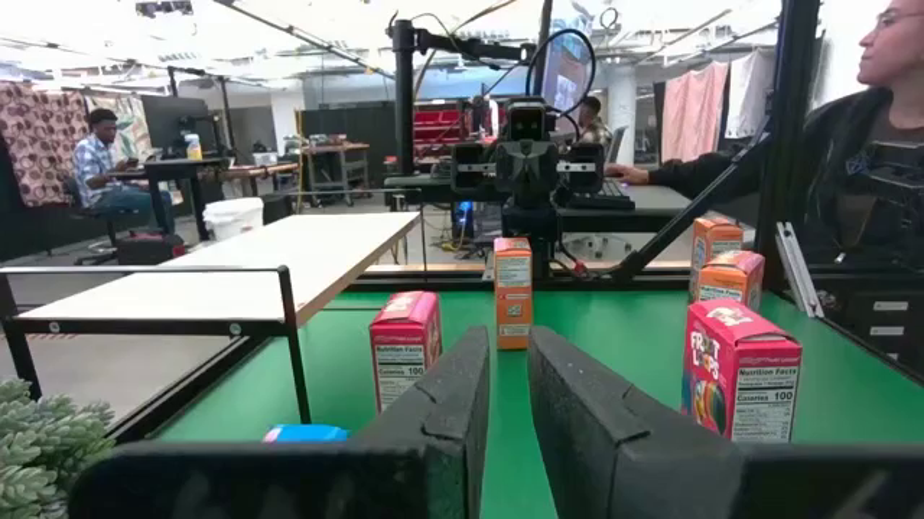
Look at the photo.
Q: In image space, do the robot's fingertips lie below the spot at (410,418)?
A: No
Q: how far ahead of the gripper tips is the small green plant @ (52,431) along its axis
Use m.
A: Roughly 0.107 m
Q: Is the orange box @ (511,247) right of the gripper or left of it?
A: Right
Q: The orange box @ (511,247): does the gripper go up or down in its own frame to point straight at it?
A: Down
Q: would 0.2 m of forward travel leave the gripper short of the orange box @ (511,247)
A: Yes
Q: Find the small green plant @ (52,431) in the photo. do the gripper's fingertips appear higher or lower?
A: Higher
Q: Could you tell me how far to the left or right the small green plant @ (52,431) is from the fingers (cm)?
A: 23.4 cm to the left
